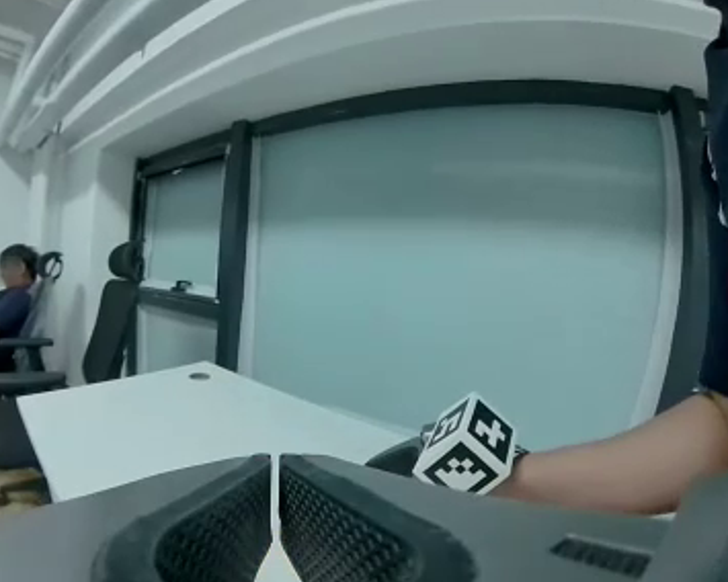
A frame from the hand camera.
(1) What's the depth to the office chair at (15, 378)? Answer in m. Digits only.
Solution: 0.512
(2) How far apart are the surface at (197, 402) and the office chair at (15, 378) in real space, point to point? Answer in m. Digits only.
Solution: 0.605
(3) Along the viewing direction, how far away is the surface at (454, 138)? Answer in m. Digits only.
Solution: 1.062
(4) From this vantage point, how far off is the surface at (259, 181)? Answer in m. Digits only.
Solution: 1.334
